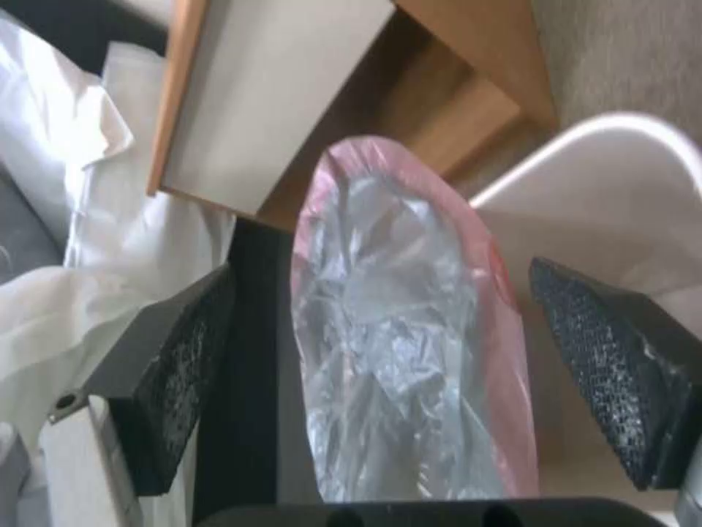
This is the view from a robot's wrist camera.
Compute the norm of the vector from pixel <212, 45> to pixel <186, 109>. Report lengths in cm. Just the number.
9
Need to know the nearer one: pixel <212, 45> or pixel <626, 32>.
pixel <212, 45>
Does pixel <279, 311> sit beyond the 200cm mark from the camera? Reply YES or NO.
NO
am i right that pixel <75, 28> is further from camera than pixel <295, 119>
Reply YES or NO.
YES
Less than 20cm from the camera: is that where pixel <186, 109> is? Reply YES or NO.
NO
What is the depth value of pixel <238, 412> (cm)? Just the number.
62
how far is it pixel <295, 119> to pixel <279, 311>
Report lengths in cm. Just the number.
34
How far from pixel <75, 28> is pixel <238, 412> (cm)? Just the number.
60
